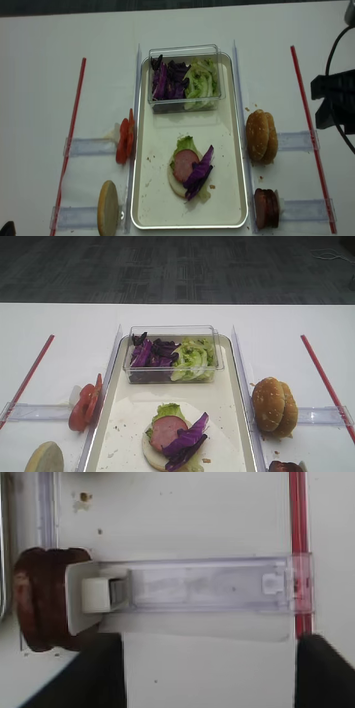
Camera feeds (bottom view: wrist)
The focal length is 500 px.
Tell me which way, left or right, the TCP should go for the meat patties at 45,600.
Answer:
Left.
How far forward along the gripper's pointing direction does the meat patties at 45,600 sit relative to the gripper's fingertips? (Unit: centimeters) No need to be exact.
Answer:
Approximately 15 cm.
